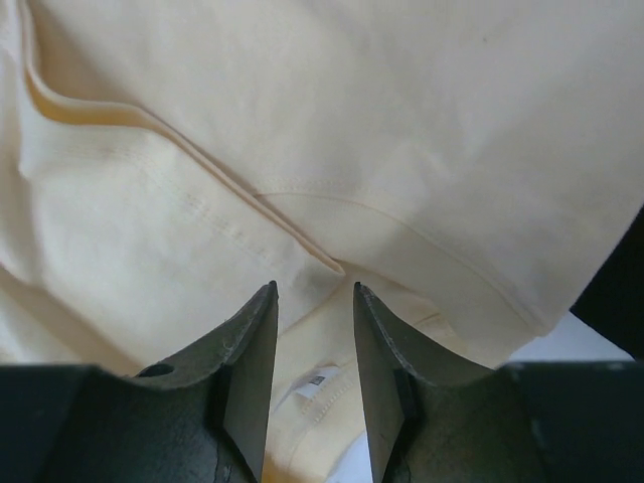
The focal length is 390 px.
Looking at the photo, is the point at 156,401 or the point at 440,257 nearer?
the point at 156,401

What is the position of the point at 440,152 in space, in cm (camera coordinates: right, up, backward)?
(4.4, 3.3, -14.4)

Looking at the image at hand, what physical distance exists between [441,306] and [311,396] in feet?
0.266

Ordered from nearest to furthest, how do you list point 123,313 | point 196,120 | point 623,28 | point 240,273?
point 623,28 → point 196,120 → point 240,273 → point 123,313

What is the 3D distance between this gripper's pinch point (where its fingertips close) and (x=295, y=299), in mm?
30

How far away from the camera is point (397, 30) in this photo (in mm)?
131

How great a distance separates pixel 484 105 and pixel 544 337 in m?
0.100

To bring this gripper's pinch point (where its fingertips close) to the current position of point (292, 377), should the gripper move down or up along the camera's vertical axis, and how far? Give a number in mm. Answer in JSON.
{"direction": "down", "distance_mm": 46}

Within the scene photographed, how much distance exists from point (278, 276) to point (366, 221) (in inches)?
1.83

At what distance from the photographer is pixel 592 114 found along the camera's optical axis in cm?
13.1

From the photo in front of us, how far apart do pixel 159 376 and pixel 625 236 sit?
15.7cm

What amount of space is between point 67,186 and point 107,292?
5.4 cm

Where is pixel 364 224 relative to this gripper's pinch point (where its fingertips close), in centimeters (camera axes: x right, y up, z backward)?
(2.0, 2.8, -1.0)

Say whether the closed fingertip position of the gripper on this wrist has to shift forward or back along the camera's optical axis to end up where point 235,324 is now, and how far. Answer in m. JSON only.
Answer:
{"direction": "back", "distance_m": 0.044}

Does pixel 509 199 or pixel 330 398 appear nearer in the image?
pixel 509 199

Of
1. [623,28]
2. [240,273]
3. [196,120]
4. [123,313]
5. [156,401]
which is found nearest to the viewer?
[156,401]

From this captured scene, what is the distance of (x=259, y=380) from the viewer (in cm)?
10.5

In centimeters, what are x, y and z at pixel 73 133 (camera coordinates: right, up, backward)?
(-10.3, 4.6, -16.3)

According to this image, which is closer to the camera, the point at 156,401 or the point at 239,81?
the point at 156,401

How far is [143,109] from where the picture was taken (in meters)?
0.155

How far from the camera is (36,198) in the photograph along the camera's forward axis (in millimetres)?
179

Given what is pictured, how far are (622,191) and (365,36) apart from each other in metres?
0.105

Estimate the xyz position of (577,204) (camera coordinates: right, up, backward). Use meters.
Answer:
(0.094, 0.014, -0.143)

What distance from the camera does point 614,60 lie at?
0.409ft

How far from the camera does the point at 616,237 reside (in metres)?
0.142

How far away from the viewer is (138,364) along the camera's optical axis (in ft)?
0.682

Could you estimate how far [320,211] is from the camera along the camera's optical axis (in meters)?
0.159
